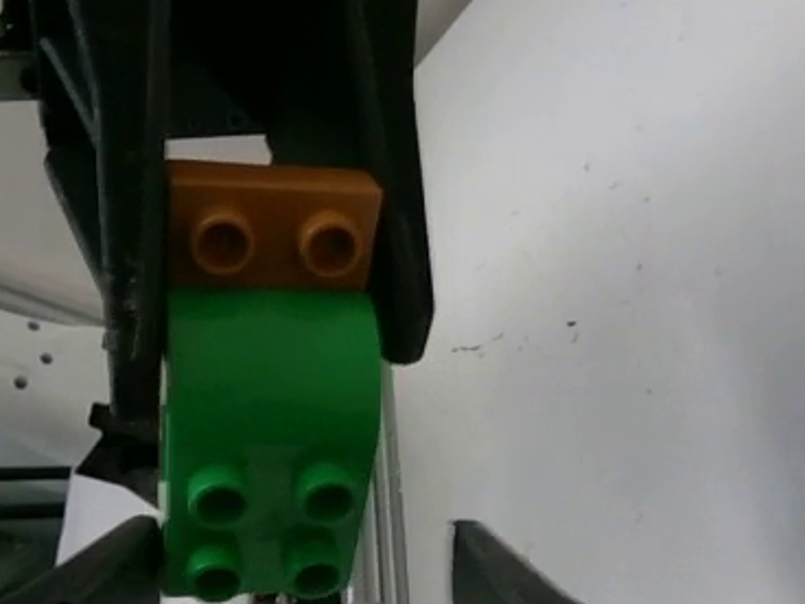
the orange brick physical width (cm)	1.7
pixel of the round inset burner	Not in view
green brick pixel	(272, 423)
